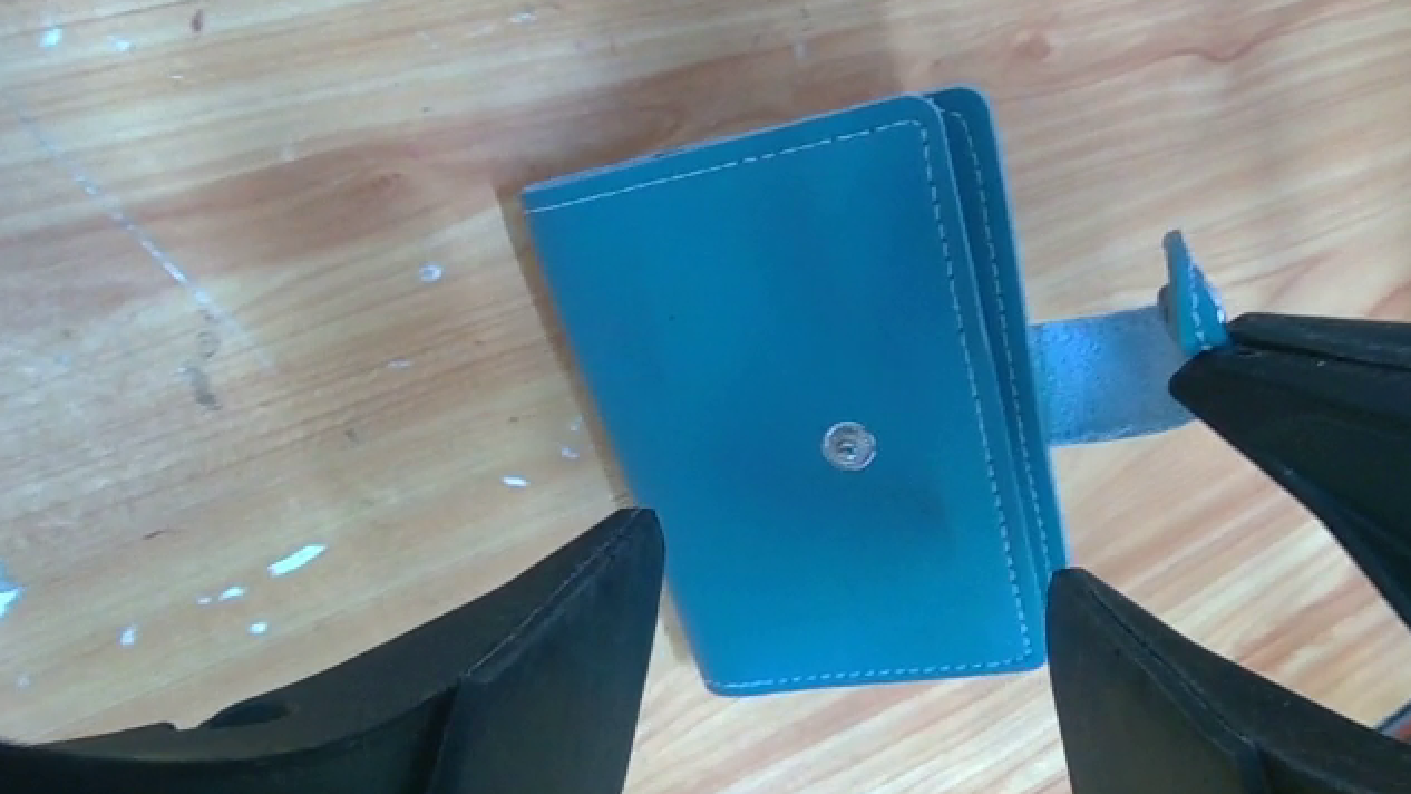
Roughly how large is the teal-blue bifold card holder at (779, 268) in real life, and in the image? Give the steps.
True size ≈ 9.7 cm
Opposite edges: (751, 135), (873, 681)
Apparent size = √((873 - 751)² + (681 - 135)²) = 559 px
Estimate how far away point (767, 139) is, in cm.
14.5
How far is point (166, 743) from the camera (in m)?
0.069
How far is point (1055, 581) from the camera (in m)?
0.142
